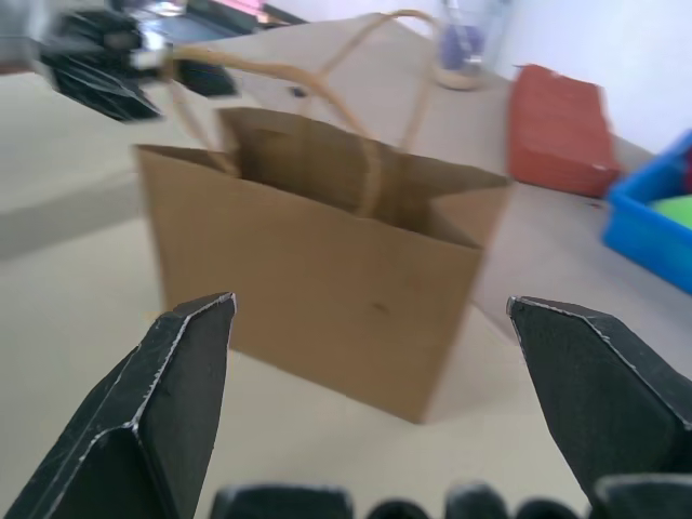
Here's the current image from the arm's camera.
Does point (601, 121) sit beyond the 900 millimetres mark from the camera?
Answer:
No.
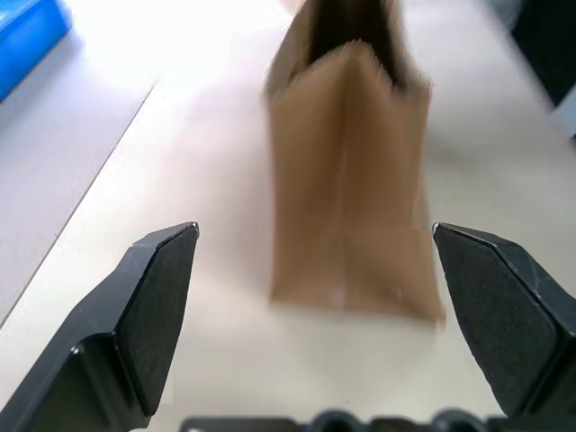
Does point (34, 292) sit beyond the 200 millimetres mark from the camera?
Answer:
Yes.
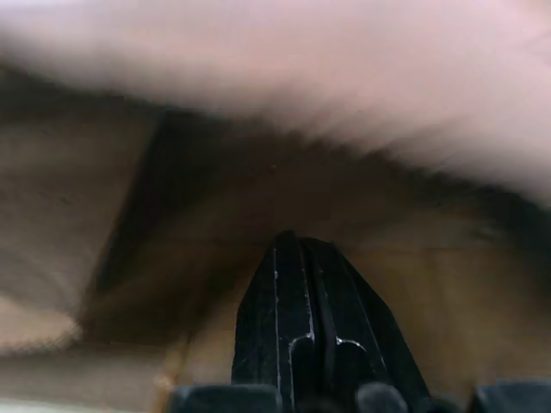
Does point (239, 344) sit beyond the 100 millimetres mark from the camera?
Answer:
No.
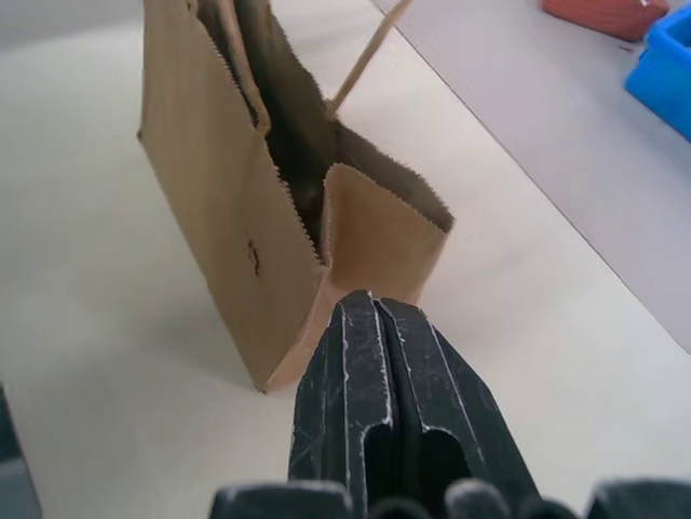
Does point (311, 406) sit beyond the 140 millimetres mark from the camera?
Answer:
No.
